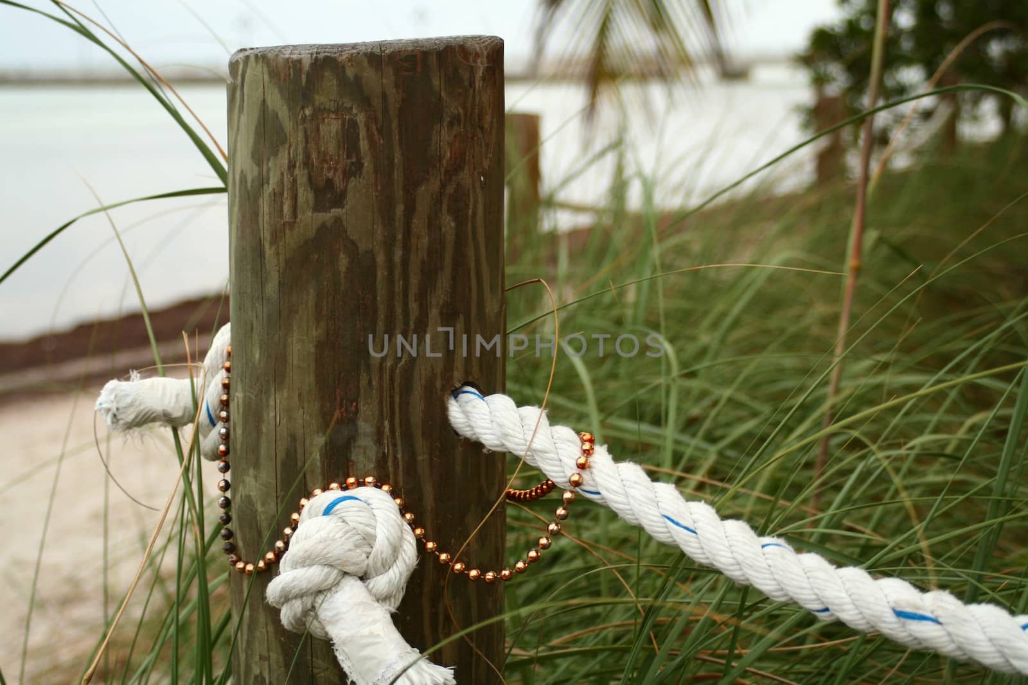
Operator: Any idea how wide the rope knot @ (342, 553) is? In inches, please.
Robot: Something like 3 inches.
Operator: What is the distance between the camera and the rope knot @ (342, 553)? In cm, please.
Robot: I'd estimate 66 centimetres.
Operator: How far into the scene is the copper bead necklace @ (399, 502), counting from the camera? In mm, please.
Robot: The depth is 692 millimetres.
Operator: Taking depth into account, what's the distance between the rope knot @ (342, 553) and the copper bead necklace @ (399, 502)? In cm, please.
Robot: I'd say 5 centimetres.
